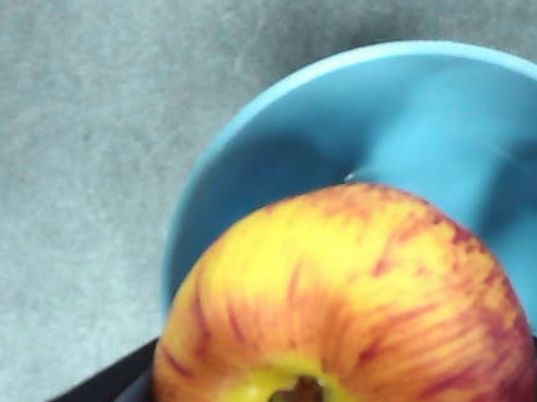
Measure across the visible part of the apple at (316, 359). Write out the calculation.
True span ≈ 6.5 cm
Edges: (154, 359), (535, 359)
Apparent span = 535 − 154 = 381 px
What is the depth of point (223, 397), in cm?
9.0
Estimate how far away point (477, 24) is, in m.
0.17
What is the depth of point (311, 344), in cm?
8.5
